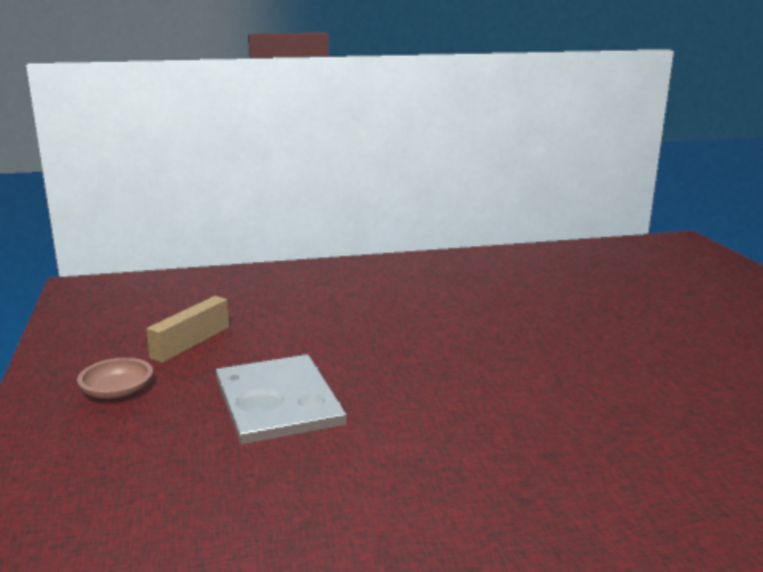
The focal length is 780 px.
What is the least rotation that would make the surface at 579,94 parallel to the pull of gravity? ~0°
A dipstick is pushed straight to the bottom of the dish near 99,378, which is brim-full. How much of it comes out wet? ~1.2 cm
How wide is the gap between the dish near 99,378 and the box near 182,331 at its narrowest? ~2.7 cm
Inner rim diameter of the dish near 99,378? ~5.8 cm
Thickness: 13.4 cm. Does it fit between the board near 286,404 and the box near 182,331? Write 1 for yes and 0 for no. 0
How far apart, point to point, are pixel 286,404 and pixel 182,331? ~17.2 cm
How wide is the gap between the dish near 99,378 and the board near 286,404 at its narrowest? ~5.9 cm
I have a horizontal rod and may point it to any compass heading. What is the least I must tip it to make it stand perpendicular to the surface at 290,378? ~90°
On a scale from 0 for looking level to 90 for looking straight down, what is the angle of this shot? ~22°
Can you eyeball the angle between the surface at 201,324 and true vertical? ~0°
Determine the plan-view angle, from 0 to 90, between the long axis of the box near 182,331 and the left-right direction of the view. ~59°
